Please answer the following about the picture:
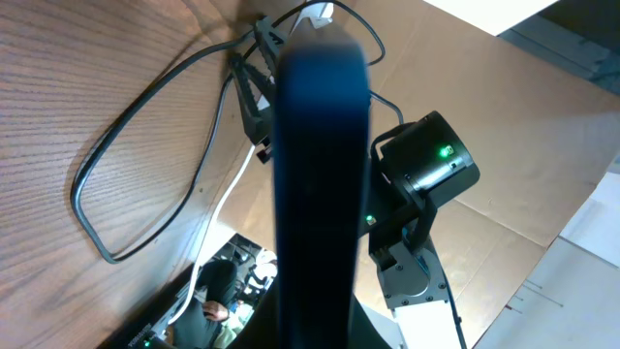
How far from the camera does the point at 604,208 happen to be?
8.836 ft

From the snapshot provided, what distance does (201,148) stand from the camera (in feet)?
1.177

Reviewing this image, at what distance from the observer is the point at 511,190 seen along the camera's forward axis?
2.778 ft

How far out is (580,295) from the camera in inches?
116.01

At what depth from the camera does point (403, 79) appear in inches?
33.78

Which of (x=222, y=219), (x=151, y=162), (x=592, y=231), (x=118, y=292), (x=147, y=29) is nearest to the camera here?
(x=147, y=29)

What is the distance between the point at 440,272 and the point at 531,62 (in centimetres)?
78.6

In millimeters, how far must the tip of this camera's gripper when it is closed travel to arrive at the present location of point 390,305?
205

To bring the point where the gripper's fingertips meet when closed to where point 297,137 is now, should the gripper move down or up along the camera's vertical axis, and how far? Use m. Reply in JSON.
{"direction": "up", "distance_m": 0.039}

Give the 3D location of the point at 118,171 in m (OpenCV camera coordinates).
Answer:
(-0.144, -0.003, 0.231)

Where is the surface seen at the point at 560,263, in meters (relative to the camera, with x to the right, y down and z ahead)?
(2.345, 0.837, 2.945)

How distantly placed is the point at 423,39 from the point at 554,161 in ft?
1.542

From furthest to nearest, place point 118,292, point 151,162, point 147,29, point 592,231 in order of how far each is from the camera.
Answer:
point 592,231, point 118,292, point 151,162, point 147,29

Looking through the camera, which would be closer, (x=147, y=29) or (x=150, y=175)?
(x=147, y=29)

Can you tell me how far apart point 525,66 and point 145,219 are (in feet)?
3.015

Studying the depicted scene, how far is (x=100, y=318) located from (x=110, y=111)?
0.870 feet

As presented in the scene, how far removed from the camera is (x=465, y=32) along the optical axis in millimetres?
813

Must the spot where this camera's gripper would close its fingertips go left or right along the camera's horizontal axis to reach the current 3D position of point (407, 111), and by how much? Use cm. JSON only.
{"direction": "right", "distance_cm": 26.3}

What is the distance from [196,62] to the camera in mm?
254

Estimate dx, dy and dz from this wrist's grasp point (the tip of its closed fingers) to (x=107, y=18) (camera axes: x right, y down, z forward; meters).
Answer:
(-0.101, -0.111, 0.060)

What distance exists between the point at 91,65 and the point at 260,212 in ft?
2.740

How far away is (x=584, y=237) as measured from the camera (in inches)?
108.87

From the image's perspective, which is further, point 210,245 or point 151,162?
point 210,245

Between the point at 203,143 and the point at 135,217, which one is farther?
the point at 203,143

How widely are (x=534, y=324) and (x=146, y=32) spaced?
3.995m

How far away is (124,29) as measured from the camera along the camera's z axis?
6.64 inches

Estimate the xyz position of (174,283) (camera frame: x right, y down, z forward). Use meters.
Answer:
(-0.245, 0.194, 0.558)
